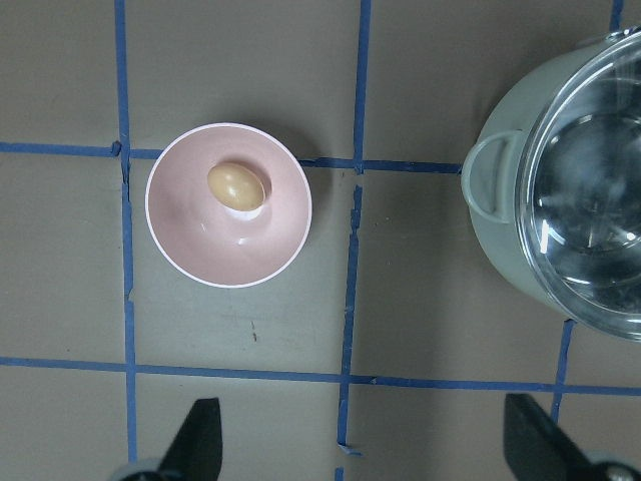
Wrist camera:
Photographed from the same distance, which would take up more pixels in the image, the pink bowl @ (221, 246) or the egg @ (236, 187)? the pink bowl
To stop the lid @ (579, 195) from being pushed sideways into the egg @ (236, 187), which side of the lid should a stopper go on, right or left, as the camera sees it? left
If you walked around to the far side and faced the camera, would the egg @ (236, 187) be on your right or left relative to the lid? right
